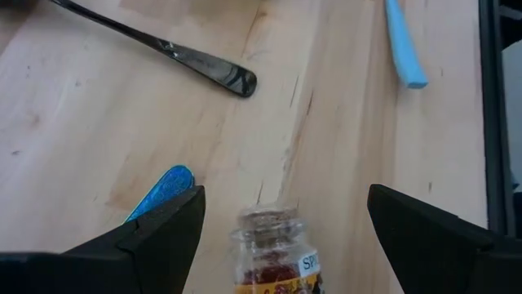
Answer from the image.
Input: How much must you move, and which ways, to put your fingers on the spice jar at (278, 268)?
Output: 0.4 centimetres left; 2.7 centimetres down; 1.2 centimetres back
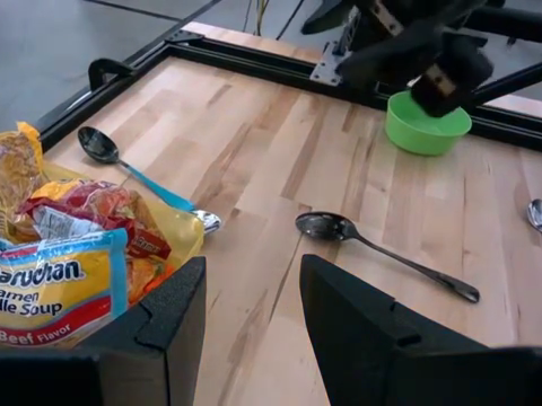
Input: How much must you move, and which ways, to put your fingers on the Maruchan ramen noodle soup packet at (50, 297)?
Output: 12.4 centimetres left; 8.5 centimetres down; 11.1 centimetres forward
